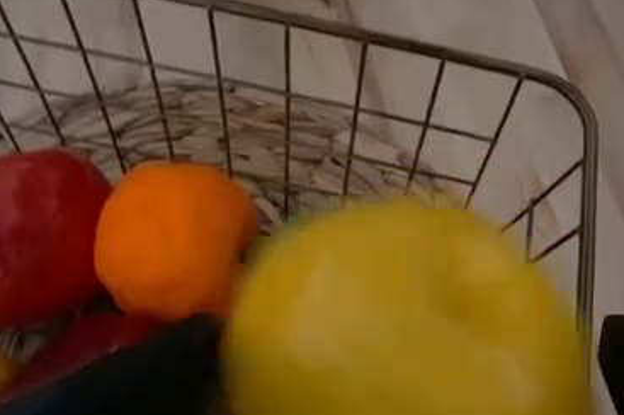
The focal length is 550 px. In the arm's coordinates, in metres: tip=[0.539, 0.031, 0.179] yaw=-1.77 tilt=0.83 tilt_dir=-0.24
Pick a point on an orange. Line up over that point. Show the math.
Orange: pixel (179, 225)
Going straight down, the gripper lands at: (420, 344)
Offset right in the picture ~ -0.083 m
Offset up in the picture ~ 0.075 m
Picture right, in the arm's axes = (cos(yaw), sin(yaw)) = (cos(-1.77), sin(-1.77)) = (-0.198, -0.980)
Picture up, in the arm's axes = (-sin(yaw), cos(yaw)) = (0.980, -0.198)
Move = offset right * picture right + offset up * picture up = -0.083 * (-0.198, -0.980) + 0.075 * (0.980, -0.198) = (0.090, 0.066) m
New position = tip + move = (0.539, 0.031) + (0.090, 0.066) = (0.629, 0.097) m
Distance to move = sqrt(0.090**2 + 0.066**2) = 0.112 m
Lined up before moving (within 0.02 m)? 0.112 >= 0.02, so no
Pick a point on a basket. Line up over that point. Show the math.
Basket: pixel (310, 148)
Going straight down, the gripper lands at: (420, 344)
Offset right in the picture ~ -0.039 m
Offset up in the picture ~ 0.166 m
Picture right, in the arm's axes = (cos(yaw), sin(yaw)) = (cos(-1.77), sin(-1.77)) = (-0.198, -0.980)
Picture up, in the arm's axes = (-sin(yaw), cos(yaw)) = (0.980, -0.198)
Move = offset right * picture right + offset up * picture up = -0.039 * (-0.198, -0.980) + 0.166 * (0.980, -0.198) = (0.170, 0.005) m
New position = tip + move = (0.539, 0.031) + (0.170, 0.005) = (0.709, 0.036) m
Distance to move = sqrt(0.170**2 + 0.005**2) = 0.170 m
Lined up before moving (within 0.02 m)? 0.170 >= 0.02, so no
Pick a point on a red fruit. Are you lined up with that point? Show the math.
Red fruit: pixel (0, 216)
Going straight down, the gripper lands at: (420, 344)
Offset right in the picture ~ -0.150 m
Offset up in the picture ~ 0.075 m
Picture right, in the arm's axes = (cos(yaw), sin(yaw)) = (cos(-1.77), sin(-1.77)) = (-0.198, -0.980)
Picture up, in the arm's axes = (-sin(yaw), cos(yaw)) = (0.980, -0.198)
Move = offset right * picture right + offset up * picture up = -0.150 * (-0.198, -0.980) + 0.075 * (0.980, -0.198) = (0.103, 0.132) m
New position = tip + move = (0.539, 0.031) + (0.103, 0.132) = (0.642, 0.163) m
Distance to move = sqrt(0.103**2 + 0.132**2) = 0.167 m
Lined up (within 0.02 m)? 0.167 >= 0.02, so no
